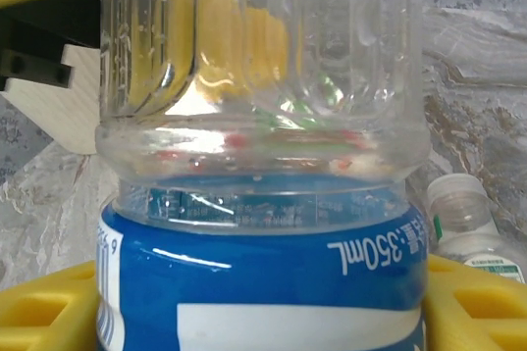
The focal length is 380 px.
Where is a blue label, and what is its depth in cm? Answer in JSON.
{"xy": [335, 295], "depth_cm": 5.5}
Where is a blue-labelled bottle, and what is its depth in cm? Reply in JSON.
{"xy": [315, 271], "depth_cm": 5.5}
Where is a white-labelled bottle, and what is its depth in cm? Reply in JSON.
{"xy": [470, 239], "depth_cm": 24.4}
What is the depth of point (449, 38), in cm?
46.1
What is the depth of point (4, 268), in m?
0.442
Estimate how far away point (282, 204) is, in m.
0.063
